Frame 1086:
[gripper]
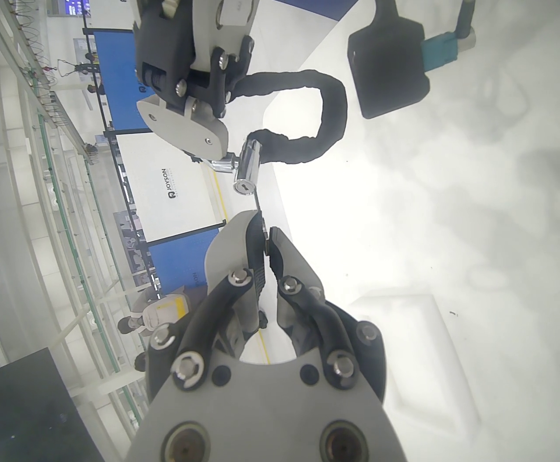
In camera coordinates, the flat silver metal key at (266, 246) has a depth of 0.12 m.
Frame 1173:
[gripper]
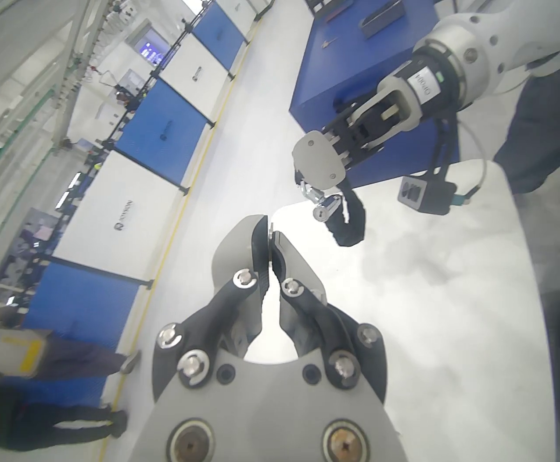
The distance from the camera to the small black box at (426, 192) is 0.21 m.
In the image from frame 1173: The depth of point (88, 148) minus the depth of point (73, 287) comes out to 1.63 m.
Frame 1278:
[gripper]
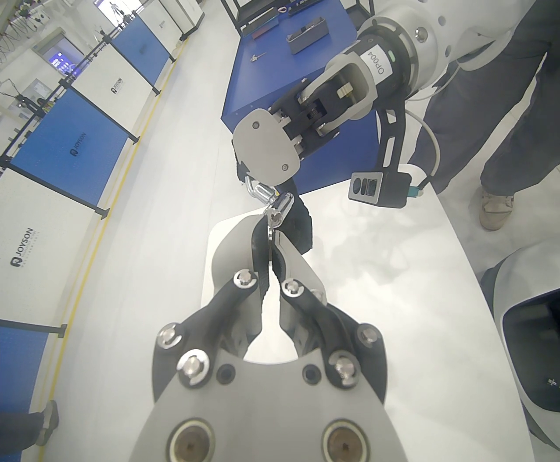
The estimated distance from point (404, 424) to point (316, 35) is 0.91 m.
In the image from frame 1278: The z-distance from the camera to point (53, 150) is 2.27 m.
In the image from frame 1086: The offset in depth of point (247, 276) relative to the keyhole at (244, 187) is -0.08 m.
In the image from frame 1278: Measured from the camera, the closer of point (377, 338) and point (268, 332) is point (377, 338).
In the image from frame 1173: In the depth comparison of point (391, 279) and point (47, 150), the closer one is point (391, 279).
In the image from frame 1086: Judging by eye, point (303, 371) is 0.06 m from the camera.
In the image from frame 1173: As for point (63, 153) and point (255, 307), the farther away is point (63, 153).
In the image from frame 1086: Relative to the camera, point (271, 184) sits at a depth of 1.86 m.
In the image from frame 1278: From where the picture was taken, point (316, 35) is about 0.59 m away.
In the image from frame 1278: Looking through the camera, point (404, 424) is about 0.30 m away.
